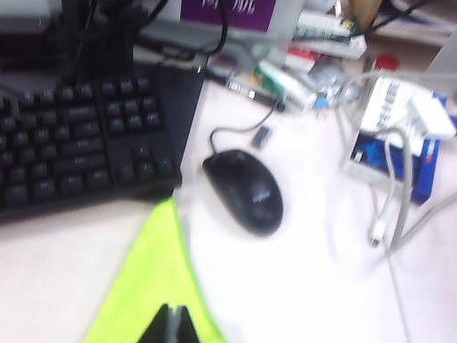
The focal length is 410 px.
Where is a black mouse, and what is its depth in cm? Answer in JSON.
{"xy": [248, 190], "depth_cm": 41.4}
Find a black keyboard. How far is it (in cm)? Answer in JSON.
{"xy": [58, 148], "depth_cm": 40.5}
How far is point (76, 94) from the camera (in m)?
0.438
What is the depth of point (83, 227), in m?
0.402
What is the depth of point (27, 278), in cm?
36.6
